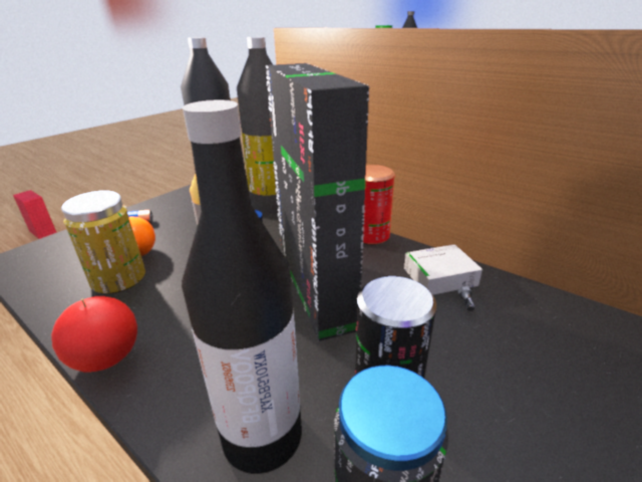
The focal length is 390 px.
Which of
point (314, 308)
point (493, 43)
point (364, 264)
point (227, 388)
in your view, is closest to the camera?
point (227, 388)

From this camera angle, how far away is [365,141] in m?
0.36

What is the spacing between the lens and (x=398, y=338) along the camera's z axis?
0.35m

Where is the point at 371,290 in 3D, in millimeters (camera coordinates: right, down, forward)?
(49, 49, 379)

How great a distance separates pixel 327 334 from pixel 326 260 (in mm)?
108

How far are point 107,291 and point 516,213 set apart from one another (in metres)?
0.75

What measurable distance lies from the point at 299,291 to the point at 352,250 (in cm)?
14.6

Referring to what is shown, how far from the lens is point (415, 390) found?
269 mm

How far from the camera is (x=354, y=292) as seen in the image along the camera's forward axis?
1.480 feet

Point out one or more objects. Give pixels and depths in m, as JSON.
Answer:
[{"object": "jar", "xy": [103, 241], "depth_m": 0.517}, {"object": "bottle", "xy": [240, 302], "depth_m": 0.244}, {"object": "can", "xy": [377, 204], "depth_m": 0.622}]

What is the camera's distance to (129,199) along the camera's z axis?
2.66 metres

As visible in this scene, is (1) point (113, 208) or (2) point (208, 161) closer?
(2) point (208, 161)

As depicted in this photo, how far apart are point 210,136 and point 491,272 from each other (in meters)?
0.51

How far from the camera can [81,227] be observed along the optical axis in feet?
1.64

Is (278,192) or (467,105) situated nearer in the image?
(278,192)

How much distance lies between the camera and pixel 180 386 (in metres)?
0.42

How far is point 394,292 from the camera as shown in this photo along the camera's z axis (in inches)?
14.78

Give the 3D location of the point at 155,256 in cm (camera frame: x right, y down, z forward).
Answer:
(-27.5, 2.6, 64.7)
